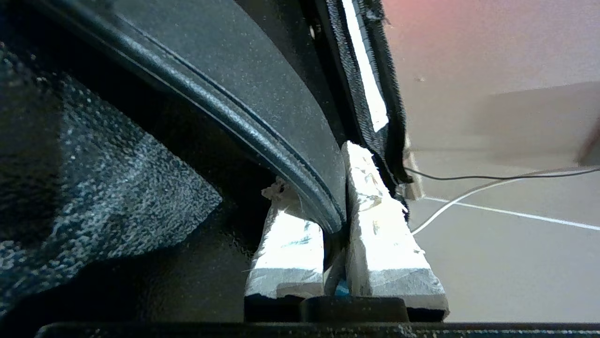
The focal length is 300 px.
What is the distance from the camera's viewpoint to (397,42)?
15.52 inches

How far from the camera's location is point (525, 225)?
60.8 centimetres

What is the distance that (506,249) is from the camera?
612 millimetres

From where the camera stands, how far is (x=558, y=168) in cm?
48.1

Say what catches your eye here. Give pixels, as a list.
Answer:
- case [262, 88]
